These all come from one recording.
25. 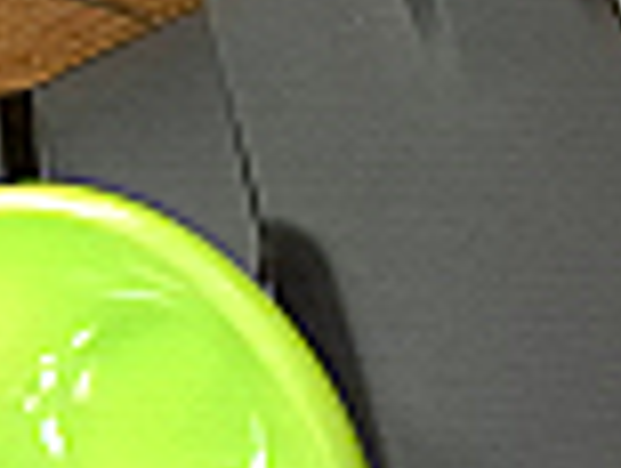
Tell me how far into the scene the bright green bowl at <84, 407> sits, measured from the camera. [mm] 155 mm.
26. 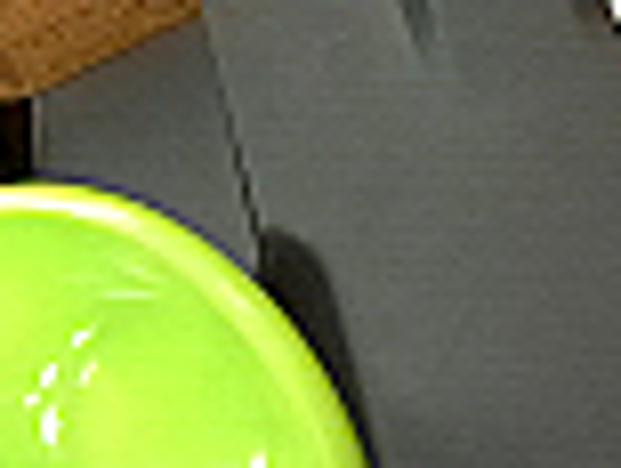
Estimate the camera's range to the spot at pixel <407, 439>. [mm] 406 mm.
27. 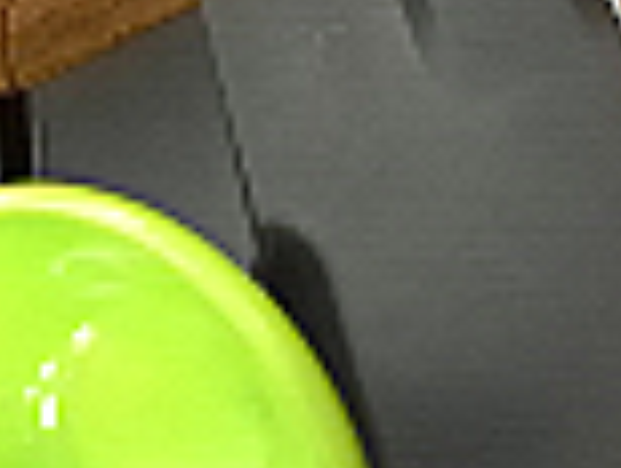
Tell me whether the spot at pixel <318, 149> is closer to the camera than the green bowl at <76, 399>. No.
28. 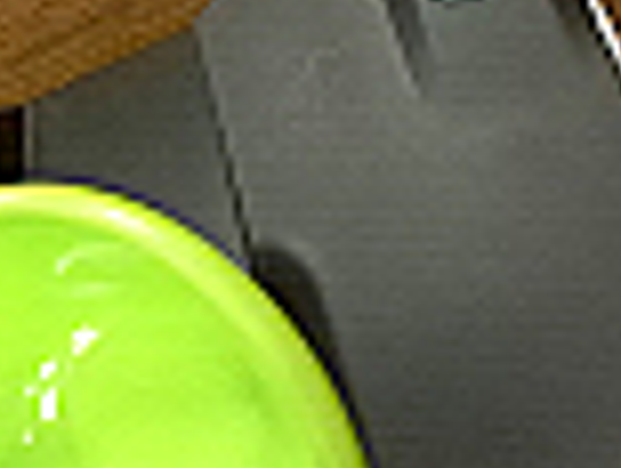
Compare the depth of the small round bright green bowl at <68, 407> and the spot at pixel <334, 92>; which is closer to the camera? The small round bright green bowl at <68, 407>.
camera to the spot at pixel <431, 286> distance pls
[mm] 419 mm.
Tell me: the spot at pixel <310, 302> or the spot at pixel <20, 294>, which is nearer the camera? The spot at pixel <20, 294>.
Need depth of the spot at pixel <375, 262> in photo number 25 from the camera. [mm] 426 mm.
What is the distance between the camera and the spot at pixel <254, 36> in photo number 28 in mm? 483 mm.
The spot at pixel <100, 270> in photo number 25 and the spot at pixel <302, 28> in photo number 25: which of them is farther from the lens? The spot at pixel <302, 28> in photo number 25.
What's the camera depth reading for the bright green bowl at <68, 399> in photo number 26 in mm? 157 mm.
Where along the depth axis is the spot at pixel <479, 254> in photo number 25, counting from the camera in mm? 410 mm.
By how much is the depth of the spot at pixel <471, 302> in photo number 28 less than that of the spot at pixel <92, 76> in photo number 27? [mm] 168 mm.
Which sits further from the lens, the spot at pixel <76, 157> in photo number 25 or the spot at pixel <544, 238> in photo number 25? The spot at pixel <76, 157> in photo number 25.
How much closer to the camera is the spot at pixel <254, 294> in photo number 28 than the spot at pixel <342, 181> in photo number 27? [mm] 313 mm.
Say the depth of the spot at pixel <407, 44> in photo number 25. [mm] 445 mm.
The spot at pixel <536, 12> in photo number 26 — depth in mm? 428 mm.
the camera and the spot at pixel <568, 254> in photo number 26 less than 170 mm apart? No.
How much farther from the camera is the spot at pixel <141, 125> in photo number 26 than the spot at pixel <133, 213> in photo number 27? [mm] 414 mm.
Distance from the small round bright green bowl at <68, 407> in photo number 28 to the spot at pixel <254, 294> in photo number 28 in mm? 63 mm.
